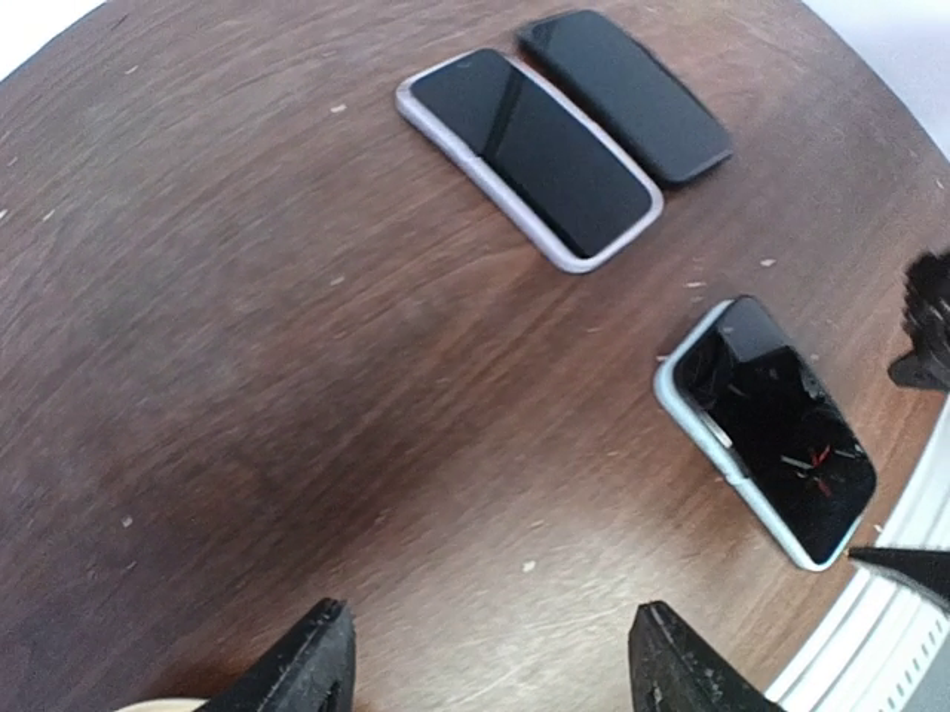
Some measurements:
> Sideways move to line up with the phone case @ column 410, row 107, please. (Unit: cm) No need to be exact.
left by 5
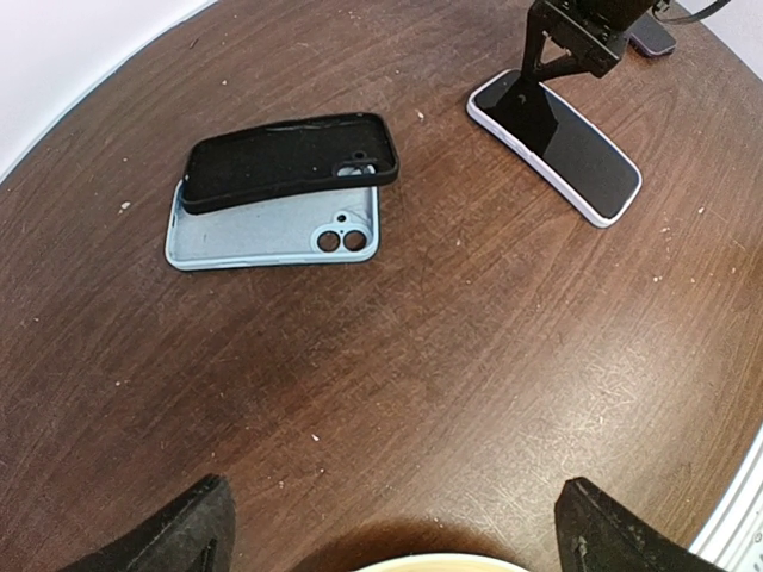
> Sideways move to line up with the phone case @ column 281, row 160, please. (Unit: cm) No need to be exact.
left by 8
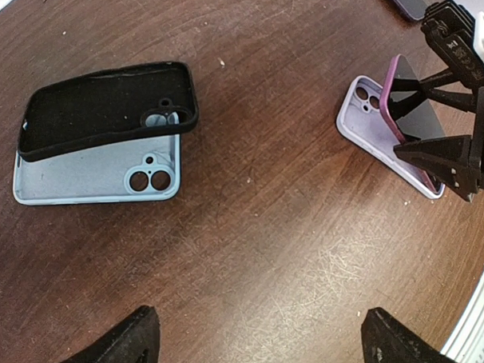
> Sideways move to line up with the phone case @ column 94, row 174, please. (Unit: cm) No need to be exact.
left by 13
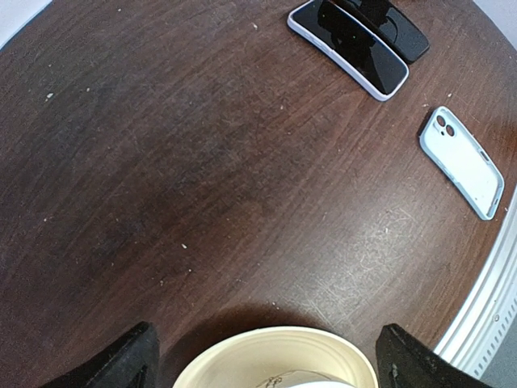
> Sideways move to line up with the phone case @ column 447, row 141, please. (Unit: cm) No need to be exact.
right by 22
